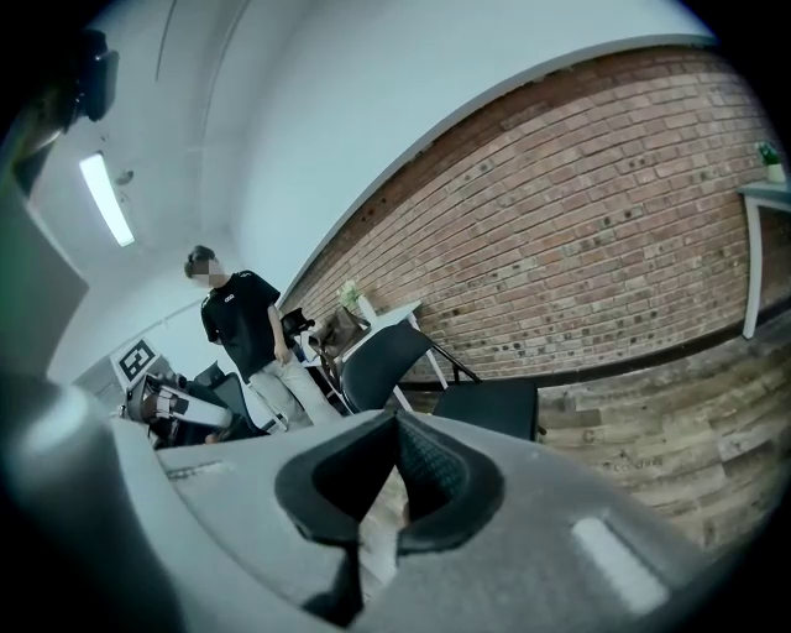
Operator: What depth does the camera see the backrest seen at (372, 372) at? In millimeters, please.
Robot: 594 millimeters
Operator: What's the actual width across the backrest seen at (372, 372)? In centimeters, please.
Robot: 17.6 centimeters
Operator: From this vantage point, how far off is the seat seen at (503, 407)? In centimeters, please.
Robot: 53.6 centimeters
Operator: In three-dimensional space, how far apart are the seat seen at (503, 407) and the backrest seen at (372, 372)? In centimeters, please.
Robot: 45.1 centimeters
